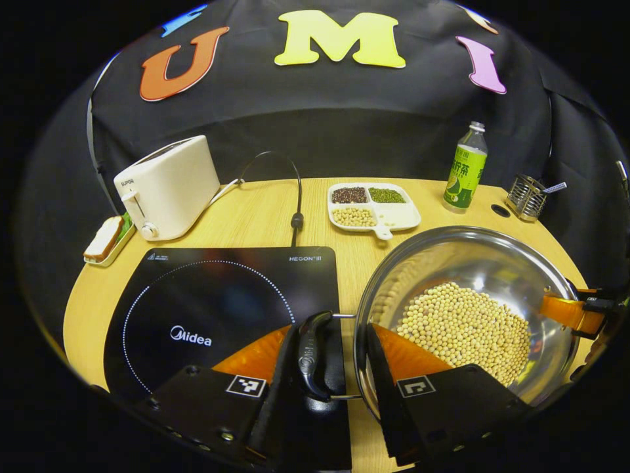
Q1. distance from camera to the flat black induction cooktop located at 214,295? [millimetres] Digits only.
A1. 176

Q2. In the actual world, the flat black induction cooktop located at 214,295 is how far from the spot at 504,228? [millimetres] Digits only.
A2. 465

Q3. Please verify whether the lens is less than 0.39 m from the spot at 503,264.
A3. yep

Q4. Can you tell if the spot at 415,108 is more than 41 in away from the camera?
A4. nope

